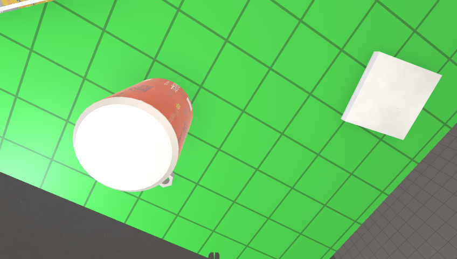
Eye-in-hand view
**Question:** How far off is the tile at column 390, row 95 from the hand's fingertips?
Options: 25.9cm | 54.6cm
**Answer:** 25.9cm

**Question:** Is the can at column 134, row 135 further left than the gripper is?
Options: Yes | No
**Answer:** Yes

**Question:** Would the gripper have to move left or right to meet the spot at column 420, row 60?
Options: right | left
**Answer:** right

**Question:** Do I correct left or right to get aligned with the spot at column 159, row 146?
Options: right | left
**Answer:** left

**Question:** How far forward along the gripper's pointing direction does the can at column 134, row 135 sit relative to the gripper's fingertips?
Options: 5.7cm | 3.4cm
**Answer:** 5.7cm

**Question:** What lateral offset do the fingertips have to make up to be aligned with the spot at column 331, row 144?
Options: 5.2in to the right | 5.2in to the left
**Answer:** 5.2in to the right

